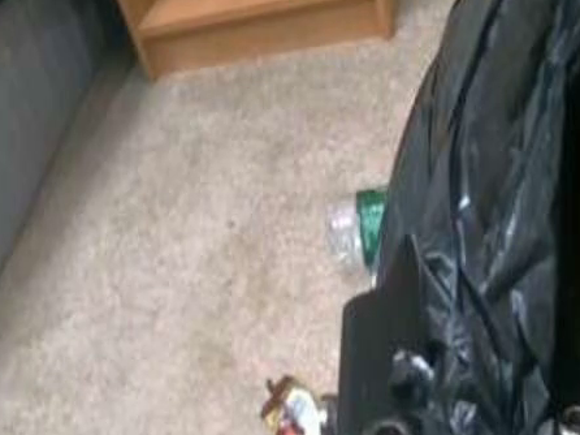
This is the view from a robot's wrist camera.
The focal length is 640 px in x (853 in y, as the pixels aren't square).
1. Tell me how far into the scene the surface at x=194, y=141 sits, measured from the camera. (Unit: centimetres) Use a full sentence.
The camera is separated from the surface at x=194, y=141 by 87.6 centimetres.
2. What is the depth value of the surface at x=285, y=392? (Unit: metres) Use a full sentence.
The surface at x=285, y=392 lies at roughly 0.554 metres from the camera.
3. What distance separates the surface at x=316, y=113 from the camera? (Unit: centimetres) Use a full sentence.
From the viewpoint of this photo, the surface at x=316, y=113 is 83.0 centimetres away.
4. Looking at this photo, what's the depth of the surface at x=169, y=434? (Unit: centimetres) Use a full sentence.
The camera is separated from the surface at x=169, y=434 by 57.6 centimetres.
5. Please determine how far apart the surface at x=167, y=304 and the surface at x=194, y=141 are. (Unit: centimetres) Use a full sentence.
The surface at x=167, y=304 and the surface at x=194, y=141 sit about 23.6 centimetres from each other.
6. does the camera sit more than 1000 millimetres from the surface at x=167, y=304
no
